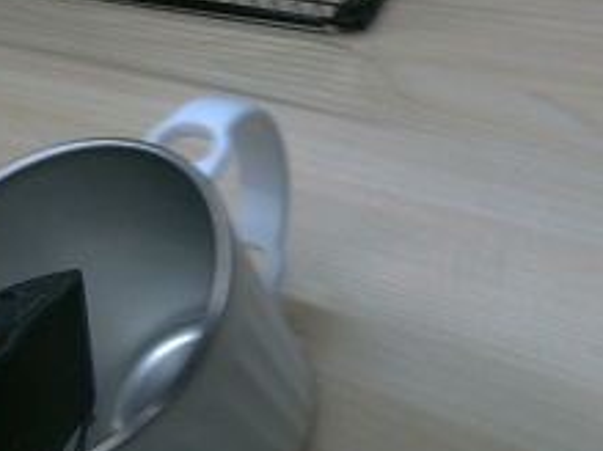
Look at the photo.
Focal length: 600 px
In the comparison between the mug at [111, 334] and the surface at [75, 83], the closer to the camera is the mug at [111, 334].
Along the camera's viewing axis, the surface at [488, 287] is 218 mm out.
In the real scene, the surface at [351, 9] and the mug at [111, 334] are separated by 202 mm, point to point.
